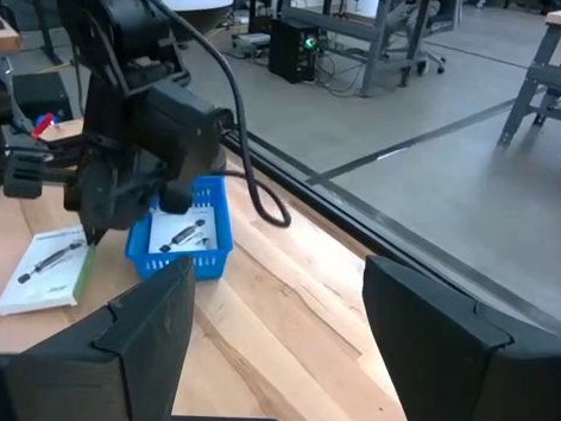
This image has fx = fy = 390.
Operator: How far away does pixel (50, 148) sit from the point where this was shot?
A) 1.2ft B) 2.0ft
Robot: B)
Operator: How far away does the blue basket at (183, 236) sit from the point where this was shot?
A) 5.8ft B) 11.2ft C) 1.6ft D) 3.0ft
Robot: C)
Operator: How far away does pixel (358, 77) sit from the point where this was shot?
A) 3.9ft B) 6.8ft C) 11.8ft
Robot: C)
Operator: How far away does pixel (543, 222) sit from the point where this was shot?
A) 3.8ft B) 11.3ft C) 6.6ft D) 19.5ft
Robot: C)
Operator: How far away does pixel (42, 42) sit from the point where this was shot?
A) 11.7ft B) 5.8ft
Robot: A)
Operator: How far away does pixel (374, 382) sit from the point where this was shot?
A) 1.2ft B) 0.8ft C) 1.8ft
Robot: A)
